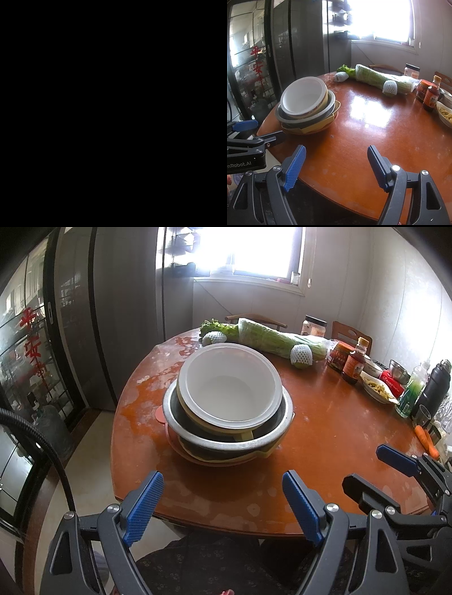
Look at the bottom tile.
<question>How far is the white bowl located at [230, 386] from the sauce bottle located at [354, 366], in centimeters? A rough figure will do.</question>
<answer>roughly 44 centimeters</answer>
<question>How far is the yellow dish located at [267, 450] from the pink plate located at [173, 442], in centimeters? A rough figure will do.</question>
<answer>roughly 10 centimeters</answer>
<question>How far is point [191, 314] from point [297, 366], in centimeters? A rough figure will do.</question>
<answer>roughly 119 centimeters</answer>
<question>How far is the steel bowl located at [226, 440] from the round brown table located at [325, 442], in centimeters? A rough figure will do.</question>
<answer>roughly 18 centimeters</answer>
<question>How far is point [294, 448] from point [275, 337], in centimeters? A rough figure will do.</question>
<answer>roughly 34 centimeters</answer>
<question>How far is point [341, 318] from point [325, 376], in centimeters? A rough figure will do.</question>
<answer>roughly 127 centimeters</answer>
